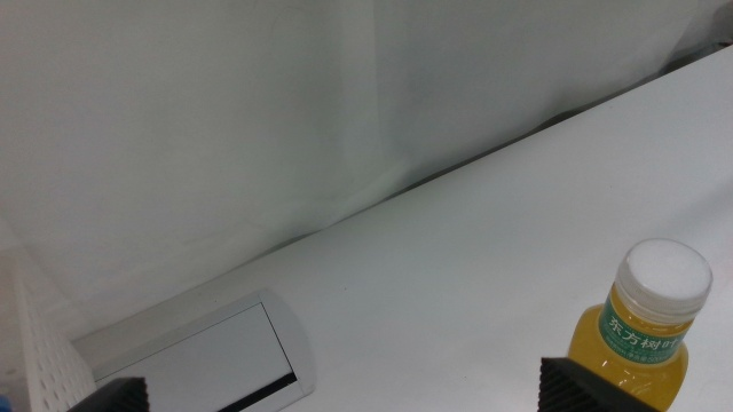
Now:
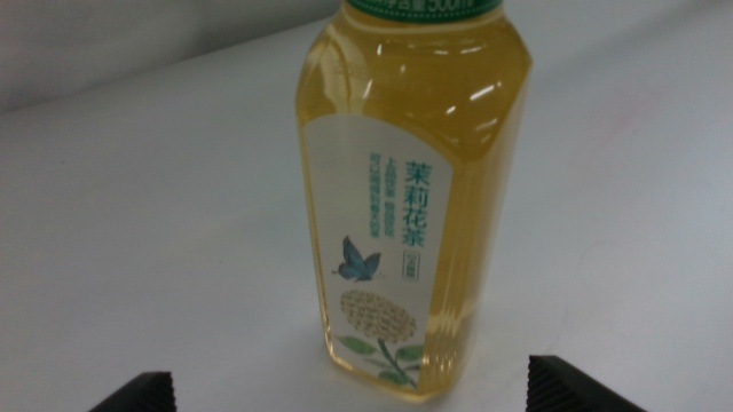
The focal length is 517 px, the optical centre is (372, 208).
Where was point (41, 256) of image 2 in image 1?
[382, 352]
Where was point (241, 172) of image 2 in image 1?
[487, 304]
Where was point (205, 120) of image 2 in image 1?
[456, 260]
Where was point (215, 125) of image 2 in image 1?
[463, 264]
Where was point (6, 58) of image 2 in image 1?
[329, 208]
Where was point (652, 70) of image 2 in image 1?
out of view
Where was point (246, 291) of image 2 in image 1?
[507, 391]
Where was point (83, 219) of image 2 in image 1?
[399, 328]
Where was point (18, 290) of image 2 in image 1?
[376, 373]
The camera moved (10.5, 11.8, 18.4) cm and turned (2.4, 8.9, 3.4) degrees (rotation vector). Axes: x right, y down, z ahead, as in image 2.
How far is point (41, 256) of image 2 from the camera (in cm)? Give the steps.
Same point in image 1: (382, 352)
Lens distortion: small
Corrected for the turn = (382, 352) rotated by (-2.4, -8.9, -3.4) degrees = (310, 378)
Parallax in x = 310 − 41 = 269 px
Pixels from centre = 310 − 372 = -62 px
Depth = (focal length × move right − pixels from centre × move ahead) / parallax = (517 × 10.5 − (-62) × 18.4) / 269 = (5428.5 − (-1140.8)) / 269 = 6569.3 / 269 = 24.4 cm
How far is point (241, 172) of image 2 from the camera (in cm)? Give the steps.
Same point in image 1: (487, 304)
Lens distortion: small
Corrected for the turn = (487, 304) rotated by (-2.4, -8.9, -3.4) degrees = (412, 320)
Parallax in x = 412 − 241 = 171 px
Pixels from centre = 412 − 372 = 40 px
Depth = (focal length × move right − pixels from centre × move ahead) / parallax = (517 × 10.5 − 40 × 18.4) / 171 = (5428.5 − 736) / 171 = 4692.5 / 171 = 27.4 cm
